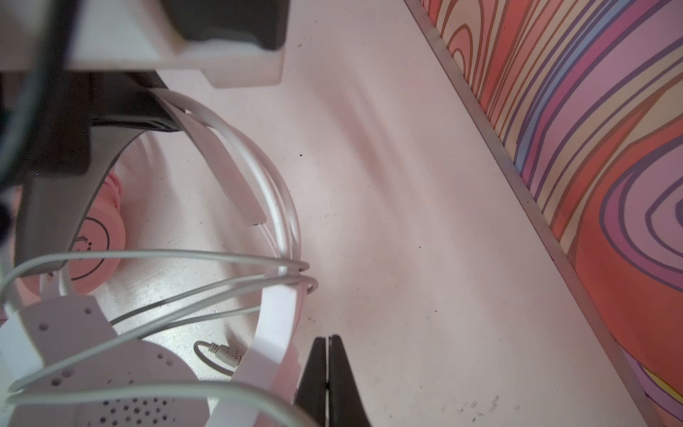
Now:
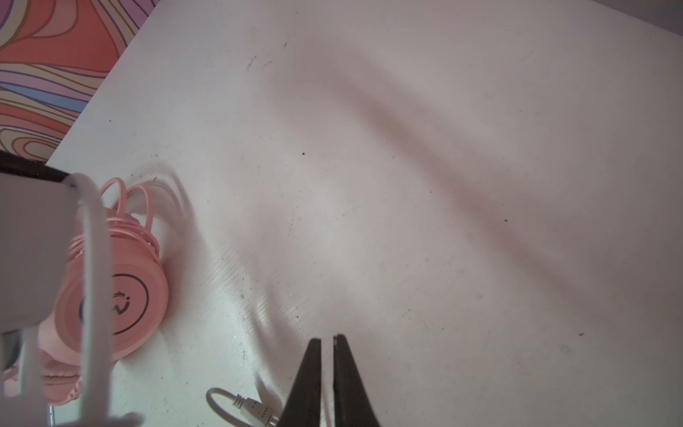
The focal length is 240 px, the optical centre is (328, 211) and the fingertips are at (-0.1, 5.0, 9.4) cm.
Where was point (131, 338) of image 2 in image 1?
[88, 284]
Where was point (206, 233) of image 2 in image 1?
[181, 192]
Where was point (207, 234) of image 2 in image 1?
[182, 193]
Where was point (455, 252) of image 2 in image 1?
[393, 259]
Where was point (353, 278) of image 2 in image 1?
[325, 262]
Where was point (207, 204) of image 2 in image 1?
[186, 164]
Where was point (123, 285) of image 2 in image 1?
[88, 229]
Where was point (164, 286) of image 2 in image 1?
[124, 236]
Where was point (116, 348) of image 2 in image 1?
[77, 292]
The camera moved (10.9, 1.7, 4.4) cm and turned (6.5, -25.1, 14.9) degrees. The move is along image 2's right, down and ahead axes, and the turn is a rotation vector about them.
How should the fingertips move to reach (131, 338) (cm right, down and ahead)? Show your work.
Same point in image 1: (88, 284)
Lens distortion: small
Without the rotation = (88, 284) rotated by (-6.5, 25.1, -14.9) degrees = (257, 329)
Shift in x = 257 - 131 = 126 px
Pixels from centre = 257 - 328 = -71 px
Depth = (focal length * move right - pixels from centre * move ahead) / shift = (240 * 10.9 - (-71) * 4.4) / 126 = (2616 - (-312.4)) / 126 = 2928.4 / 126 = 23.2 cm
Right of the camera ~ -19.0 cm
Down from the camera ~ 11.5 cm
From the fingertips = (right, down, depth) - fingertips = (-19.0, 11.5, 23.2) - (-0.1, 5.0, 9.4) = (-18.9, 6.5, 13.8) cm
Between the fingers? no
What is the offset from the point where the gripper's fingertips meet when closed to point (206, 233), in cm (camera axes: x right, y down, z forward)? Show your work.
Same point in image 1: (181, 192)
Lens distortion: small
Without the rotation = (181, 192) rotated by (-6.5, 25.1, -14.9) degrees = (303, 241)
Shift in x = 303 - 206 = 97 px
Pixels from centre = 303 - 328 = -25 px
Depth = (focal length * move right - pixels from centre * move ahead) / shift = (240 * 10.9 - (-25) * 4.4) / 97 = (2616 - (-110)) / 97 = 2726 / 97 = 28.1 cm
Right of the camera ~ -14.2 cm
Down from the camera ~ 2.4 cm
From the fingertips = (right, down, depth) - fingertips = (-14.2, 2.4, 28.1) - (-0.1, 5.0, 9.4) = (-14.1, -2.6, 18.7) cm
Between the fingers? no
